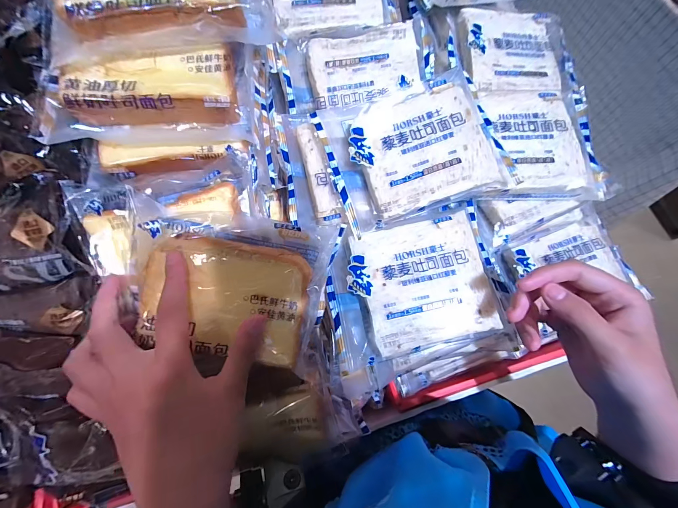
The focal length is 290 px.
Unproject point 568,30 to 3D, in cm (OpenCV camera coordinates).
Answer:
(98.2, -95.6, 124.9)

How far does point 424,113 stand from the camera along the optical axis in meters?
0.246

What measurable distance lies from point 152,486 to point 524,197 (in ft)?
1.102

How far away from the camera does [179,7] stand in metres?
0.184

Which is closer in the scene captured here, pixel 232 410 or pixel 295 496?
pixel 232 410

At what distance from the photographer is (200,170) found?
0.241 m

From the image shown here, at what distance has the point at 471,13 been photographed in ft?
0.981

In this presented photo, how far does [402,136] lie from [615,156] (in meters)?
1.352

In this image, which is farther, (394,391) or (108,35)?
(394,391)

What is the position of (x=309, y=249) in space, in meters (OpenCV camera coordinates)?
(-0.023, -0.004, 0.231)

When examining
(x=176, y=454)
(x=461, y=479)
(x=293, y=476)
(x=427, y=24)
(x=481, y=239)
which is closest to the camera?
(x=176, y=454)

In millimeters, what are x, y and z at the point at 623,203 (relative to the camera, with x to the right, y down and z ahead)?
(1092, -193, 1120)

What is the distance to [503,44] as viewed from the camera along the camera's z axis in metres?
0.302

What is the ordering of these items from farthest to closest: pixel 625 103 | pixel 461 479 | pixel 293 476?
pixel 625 103
pixel 293 476
pixel 461 479

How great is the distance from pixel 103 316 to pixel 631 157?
1.553m

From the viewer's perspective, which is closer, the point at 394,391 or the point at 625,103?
the point at 394,391

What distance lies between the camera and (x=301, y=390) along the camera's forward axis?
0.222 m

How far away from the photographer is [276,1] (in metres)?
0.276

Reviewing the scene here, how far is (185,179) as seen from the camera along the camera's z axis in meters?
0.239

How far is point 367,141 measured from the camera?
24.5cm

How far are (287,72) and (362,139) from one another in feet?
0.365

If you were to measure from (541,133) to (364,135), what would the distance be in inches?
6.36

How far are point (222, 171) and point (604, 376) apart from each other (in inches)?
11.79
